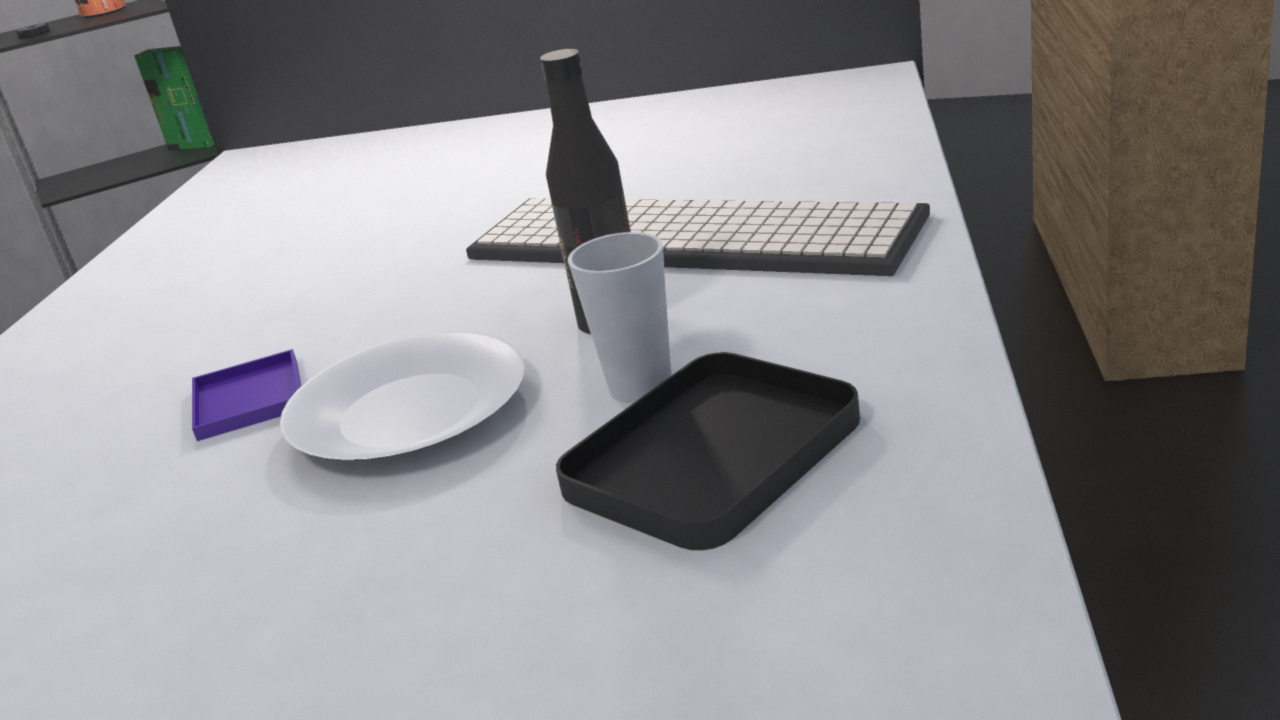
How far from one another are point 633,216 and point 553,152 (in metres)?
0.25

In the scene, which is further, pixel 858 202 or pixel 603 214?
pixel 858 202

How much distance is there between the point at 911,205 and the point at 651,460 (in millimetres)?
424

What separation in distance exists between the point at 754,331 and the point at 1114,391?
1559mm

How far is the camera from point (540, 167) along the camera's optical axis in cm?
143.9

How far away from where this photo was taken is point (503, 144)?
60.80 inches

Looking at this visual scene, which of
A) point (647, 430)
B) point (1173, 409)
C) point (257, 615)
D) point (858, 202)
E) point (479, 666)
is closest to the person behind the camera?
point (479, 666)

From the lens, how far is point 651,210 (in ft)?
3.96

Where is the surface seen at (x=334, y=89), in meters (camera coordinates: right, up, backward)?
(-0.423, 0.374, -1.677)

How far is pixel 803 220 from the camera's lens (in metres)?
1.12

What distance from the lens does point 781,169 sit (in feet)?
4.26

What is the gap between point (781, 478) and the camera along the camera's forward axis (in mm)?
772

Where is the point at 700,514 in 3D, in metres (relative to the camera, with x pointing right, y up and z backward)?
(0.038, -0.098, -0.768)

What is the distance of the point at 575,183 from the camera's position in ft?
3.14

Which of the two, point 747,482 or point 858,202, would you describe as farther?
point 858,202

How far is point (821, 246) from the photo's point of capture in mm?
1064

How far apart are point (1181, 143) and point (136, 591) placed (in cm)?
189.3

